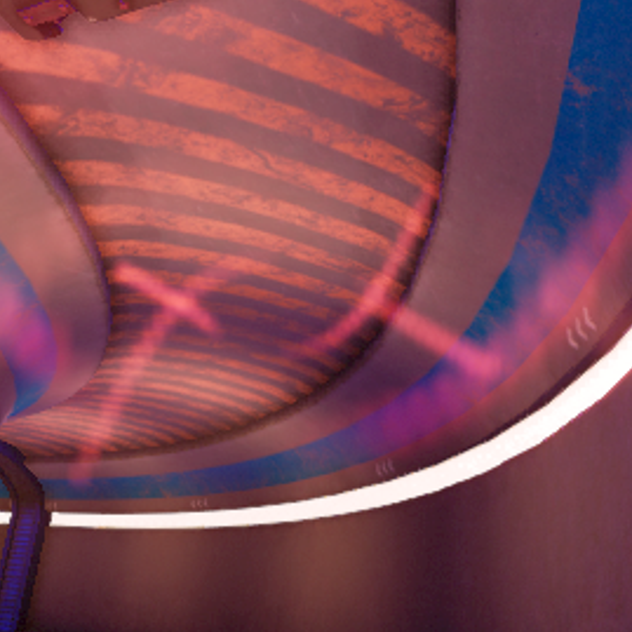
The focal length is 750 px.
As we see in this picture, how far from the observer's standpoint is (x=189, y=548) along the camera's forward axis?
133 ft

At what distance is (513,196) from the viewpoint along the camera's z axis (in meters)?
13.4

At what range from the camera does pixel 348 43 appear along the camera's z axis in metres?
12.2

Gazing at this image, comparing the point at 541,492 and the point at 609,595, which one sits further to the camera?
the point at 541,492

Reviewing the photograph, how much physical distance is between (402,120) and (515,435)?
9864mm

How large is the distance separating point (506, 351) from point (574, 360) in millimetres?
3039

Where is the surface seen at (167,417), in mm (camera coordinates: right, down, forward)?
(-7247, 4870, 36111)

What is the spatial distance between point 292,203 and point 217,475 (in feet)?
81.1

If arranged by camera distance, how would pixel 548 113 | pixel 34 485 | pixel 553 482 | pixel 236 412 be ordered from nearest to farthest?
pixel 548 113
pixel 553 482
pixel 236 412
pixel 34 485

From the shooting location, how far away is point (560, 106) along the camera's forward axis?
35.7 feet

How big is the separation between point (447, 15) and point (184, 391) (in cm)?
2359

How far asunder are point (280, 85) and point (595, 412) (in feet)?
27.7

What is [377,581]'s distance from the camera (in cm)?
2738

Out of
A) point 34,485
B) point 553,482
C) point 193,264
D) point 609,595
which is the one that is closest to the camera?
point 609,595

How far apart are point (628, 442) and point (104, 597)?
125 feet

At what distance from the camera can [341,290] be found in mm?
20870

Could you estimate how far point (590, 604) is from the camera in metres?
14.1

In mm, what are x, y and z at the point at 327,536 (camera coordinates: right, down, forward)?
(416, 9260, 31705)

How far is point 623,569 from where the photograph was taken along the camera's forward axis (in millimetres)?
12797

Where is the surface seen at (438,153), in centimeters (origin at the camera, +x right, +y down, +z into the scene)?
(225, -304, 1416)

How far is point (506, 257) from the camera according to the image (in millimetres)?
15244

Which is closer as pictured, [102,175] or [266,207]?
[102,175]

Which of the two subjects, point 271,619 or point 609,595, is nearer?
point 609,595
